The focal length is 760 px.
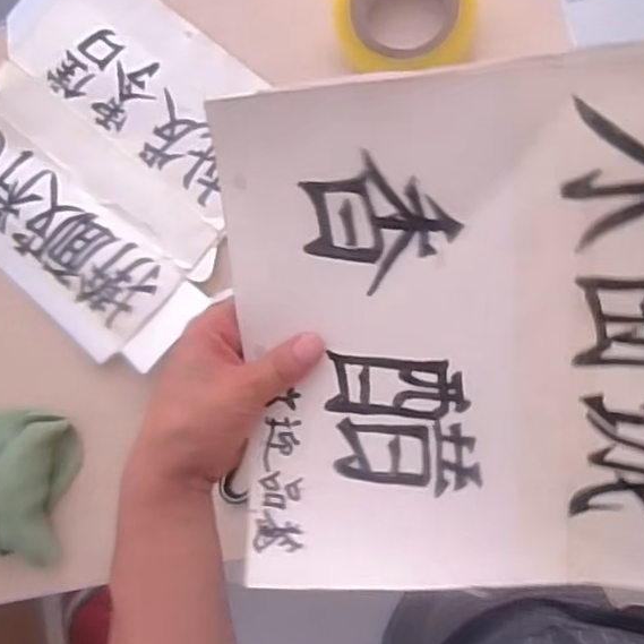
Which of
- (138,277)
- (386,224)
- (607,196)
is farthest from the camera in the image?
(138,277)

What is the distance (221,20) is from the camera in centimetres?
72.2

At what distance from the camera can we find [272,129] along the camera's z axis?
0.41 meters

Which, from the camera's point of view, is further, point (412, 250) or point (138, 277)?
point (138, 277)

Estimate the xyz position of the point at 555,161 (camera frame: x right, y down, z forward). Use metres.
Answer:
(0.117, -0.080, 0.379)

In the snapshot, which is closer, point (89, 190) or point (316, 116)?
point (316, 116)

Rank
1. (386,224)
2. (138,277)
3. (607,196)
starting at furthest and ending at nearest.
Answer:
(138,277)
(386,224)
(607,196)

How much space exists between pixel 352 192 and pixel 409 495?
17.2 centimetres

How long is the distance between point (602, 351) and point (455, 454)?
0.10 m

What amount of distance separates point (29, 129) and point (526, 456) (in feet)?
1.91

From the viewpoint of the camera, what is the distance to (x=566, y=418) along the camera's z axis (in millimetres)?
399

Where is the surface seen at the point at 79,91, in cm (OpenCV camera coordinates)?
(-22.7, -21.6, 74.1)

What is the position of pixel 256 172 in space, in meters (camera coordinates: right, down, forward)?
(-0.035, -0.079, 0.414)

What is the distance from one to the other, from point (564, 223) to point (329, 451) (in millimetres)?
181

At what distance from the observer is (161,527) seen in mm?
406

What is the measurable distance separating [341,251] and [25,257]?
423mm

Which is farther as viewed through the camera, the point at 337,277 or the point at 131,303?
the point at 131,303

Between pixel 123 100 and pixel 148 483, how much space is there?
1.482 feet

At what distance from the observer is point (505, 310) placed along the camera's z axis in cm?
40.1

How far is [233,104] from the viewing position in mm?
403

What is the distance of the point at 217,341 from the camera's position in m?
0.43

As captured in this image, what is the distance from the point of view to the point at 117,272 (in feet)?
2.36

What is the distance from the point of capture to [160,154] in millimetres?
725
